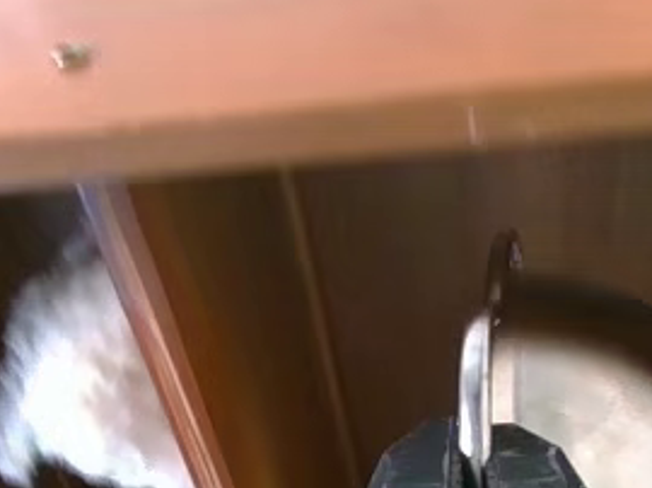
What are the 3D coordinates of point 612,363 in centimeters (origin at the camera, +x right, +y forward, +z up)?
(4.1, 13.3, -1.7)

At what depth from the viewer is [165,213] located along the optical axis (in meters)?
0.219

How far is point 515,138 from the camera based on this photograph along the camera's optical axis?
15.9cm

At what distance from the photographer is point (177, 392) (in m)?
0.229

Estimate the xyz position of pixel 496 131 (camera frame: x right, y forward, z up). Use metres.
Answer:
(0.028, 0.159, 0.018)

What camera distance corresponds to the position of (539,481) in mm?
89

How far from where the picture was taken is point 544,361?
130 millimetres

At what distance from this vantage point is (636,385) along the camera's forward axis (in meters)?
0.133

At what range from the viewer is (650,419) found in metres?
0.131

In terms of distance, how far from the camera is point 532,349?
131 millimetres

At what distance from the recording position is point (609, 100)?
0.155m

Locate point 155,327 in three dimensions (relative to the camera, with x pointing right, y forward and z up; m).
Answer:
(-0.038, 0.216, -0.019)
